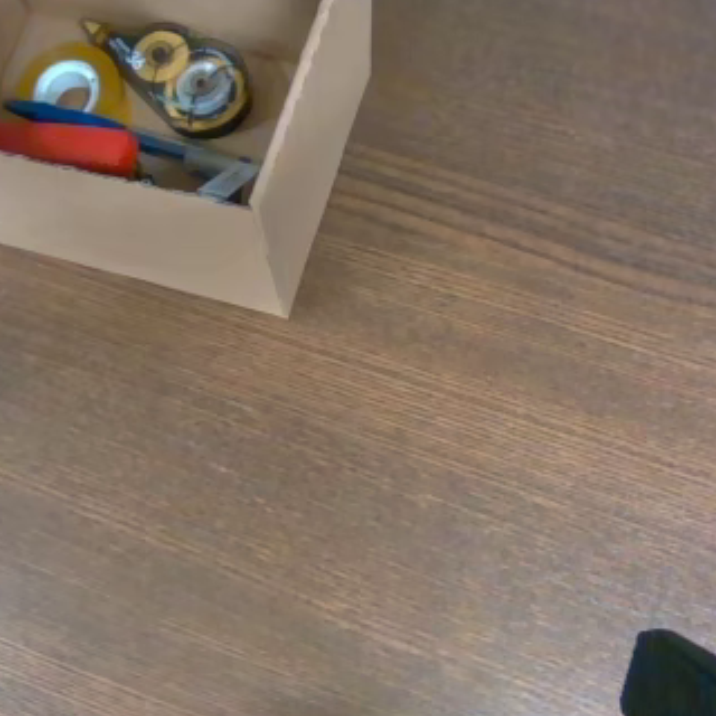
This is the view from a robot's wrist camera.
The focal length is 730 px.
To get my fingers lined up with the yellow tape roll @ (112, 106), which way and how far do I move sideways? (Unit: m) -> 0.086 metres left.
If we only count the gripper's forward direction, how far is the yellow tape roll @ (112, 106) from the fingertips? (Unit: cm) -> About 31.3 centimetres.
